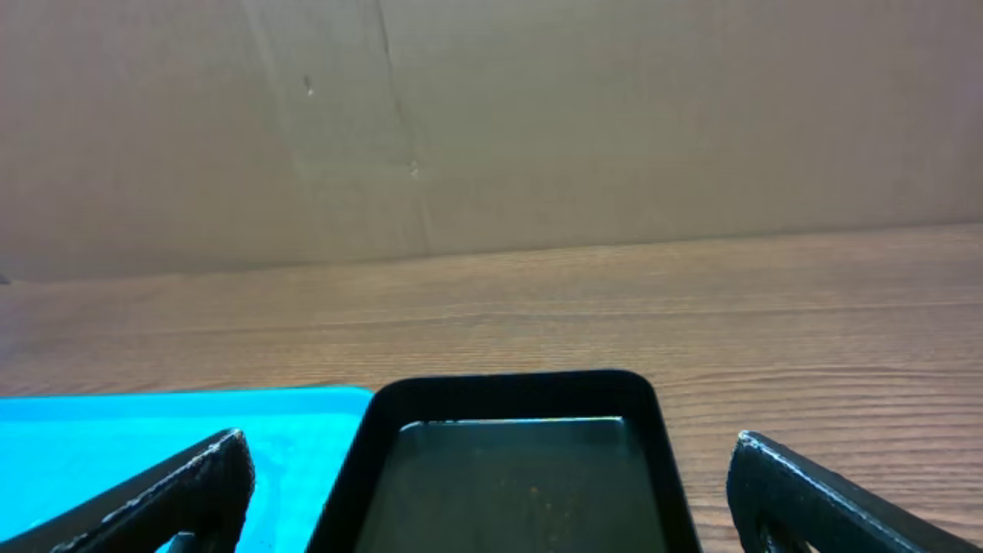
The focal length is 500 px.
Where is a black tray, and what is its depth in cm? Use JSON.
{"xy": [516, 463], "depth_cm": 32.2}
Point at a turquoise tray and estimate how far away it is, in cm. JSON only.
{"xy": [80, 443], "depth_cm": 39.5}
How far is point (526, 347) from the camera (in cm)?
44.3
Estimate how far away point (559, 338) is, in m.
0.452
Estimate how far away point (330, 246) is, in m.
0.665
